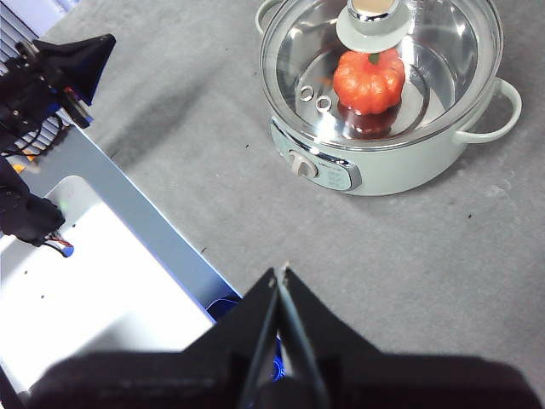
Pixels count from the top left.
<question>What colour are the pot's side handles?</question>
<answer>Pale, creamy white</answer>
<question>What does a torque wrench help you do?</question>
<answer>It helps you tighten a bolt to a set amount of torque.</answer>
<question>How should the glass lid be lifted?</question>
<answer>Gently, by its top knob</answer>
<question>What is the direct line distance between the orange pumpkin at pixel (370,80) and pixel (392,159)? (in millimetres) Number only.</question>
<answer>106</answer>
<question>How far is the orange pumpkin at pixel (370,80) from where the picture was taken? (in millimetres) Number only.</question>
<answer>423</answer>
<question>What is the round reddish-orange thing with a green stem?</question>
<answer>It looks like a small pumpkin.</answer>
